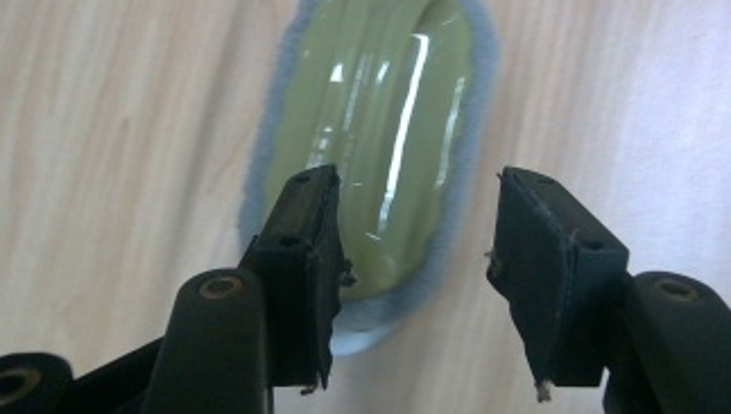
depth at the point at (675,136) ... 18.9 centimeters
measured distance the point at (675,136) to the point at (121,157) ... 25.3 centimeters
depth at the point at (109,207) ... 24.9 centimeters
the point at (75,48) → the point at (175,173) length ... 9.5 centimeters
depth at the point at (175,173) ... 24.2 centimeters
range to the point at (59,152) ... 26.0 centimeters
